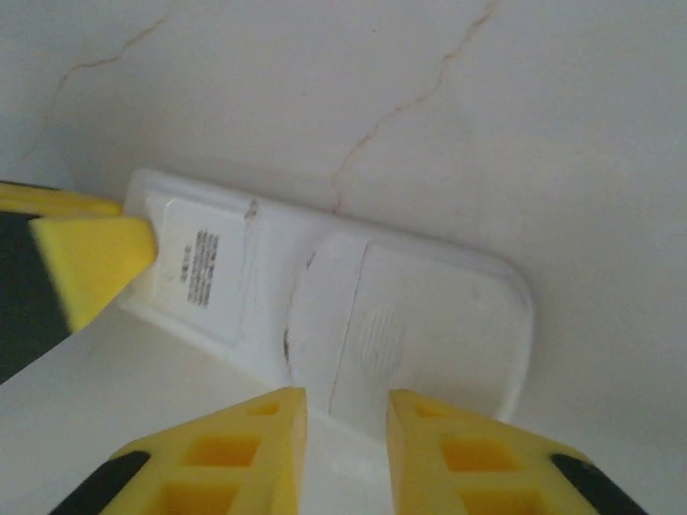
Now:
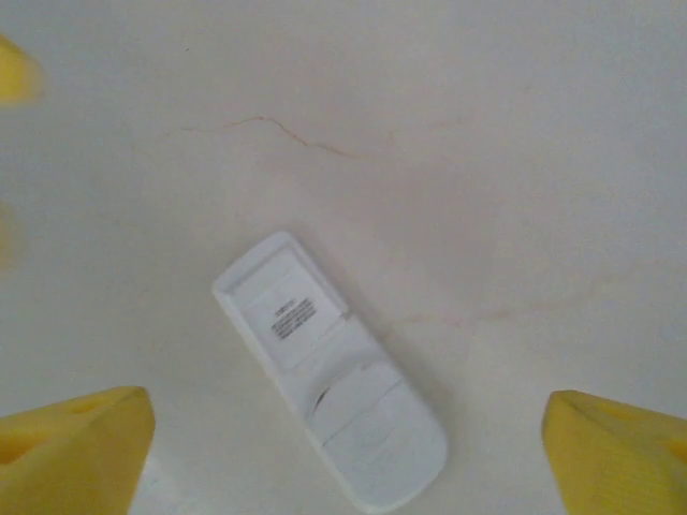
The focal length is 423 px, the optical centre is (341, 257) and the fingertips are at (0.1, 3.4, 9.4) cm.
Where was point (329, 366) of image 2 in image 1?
[272, 295]
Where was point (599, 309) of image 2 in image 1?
out of view
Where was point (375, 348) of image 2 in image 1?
[311, 223]
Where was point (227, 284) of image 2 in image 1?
[123, 287]
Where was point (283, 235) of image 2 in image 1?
[137, 175]
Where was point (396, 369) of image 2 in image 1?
[358, 231]
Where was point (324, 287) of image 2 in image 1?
[207, 199]
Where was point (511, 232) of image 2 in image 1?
out of view
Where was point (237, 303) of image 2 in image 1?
[142, 299]
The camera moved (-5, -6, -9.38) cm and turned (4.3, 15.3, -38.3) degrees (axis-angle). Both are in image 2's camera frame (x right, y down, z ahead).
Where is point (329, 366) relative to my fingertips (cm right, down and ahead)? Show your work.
Match in image 1: (272, 295)
Lens distortion: small
Without the rotation = (272, 295) rotated by (-4.3, -15.3, 38.3) degrees = (135, 235)
Parallax in x = 135 - 329 = -194 px
Pixels from centre = 135 - 341 = -206 px
Depth = (focal length * move right - pixels from centre * move ahead) / parallax = (423 * (-5) - (-206) * (-9.38)) / (-194) = (-2115 - 1932.28) / (-194) = -4047.28 / (-194) = 20.9 cm
Right of the camera = (x - centre x) * depth / focal length = (329 - 341) * 20.9 / 423 = -0.6 cm
Down from the camera = (y - centre y) * depth / focal length = (366 - 257) * 20.9 / 423 = 5.4 cm
From the fingertips = (right, down, depth) - fingertips = (-0.6, 5.4, 20.9) - (0.1, 3.4, 9.4) = (-0.7, 2.0, 11.5) cm
Between the fingers? no
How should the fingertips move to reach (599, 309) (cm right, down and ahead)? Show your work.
Match in image 1: out of view, so can't triangulate
Estimated depth: about 21.5 cm
Right of the camera: about 13.3 cm
Down from the camera: about 2.7 cm
From the fingertips = (right, down, depth) - fingertips = (13.3, 2.7, 21.5) - (0.1, 3.4, 9.4) = (13.2, -0.7, 12.1) cm
Between the fingers? no
